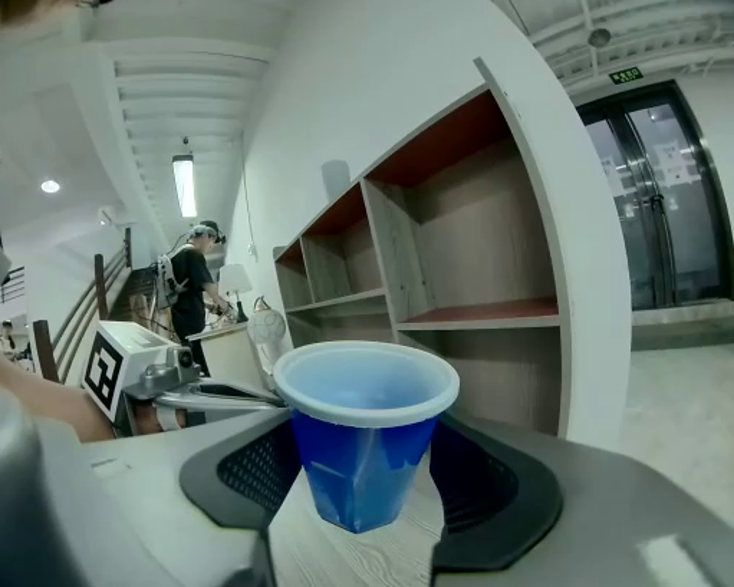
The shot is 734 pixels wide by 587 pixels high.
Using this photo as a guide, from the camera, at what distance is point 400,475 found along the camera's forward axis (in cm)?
6.6

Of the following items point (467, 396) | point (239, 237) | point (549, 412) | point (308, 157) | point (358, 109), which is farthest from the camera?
point (239, 237)

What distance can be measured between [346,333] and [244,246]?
1.761m

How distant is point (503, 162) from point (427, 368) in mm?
376

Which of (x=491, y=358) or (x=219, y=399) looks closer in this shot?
(x=219, y=399)

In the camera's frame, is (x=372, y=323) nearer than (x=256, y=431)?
No

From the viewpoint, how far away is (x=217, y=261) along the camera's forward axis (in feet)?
12.238

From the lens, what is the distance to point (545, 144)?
23.9 cm

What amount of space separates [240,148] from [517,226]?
7.948ft

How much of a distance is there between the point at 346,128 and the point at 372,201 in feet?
1.327

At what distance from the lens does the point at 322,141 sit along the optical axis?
690mm

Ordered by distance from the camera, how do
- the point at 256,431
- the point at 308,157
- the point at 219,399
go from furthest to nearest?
the point at 308,157 > the point at 219,399 > the point at 256,431

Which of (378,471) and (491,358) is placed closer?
(378,471)

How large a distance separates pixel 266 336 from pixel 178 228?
3622 millimetres

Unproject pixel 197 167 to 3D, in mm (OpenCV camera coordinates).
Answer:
(-1914, -1469, 1930)

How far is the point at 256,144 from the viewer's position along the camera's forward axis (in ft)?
4.417

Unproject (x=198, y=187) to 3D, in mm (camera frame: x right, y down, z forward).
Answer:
(-2150, -1402, 2260)

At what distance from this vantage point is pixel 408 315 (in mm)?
391

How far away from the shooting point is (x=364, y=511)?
0.067 metres

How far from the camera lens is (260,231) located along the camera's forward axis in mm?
1465

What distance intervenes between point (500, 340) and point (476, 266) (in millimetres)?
143

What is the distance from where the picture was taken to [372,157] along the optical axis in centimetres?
52.2

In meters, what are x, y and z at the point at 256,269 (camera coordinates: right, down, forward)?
(-0.927, -0.214, 1.711)
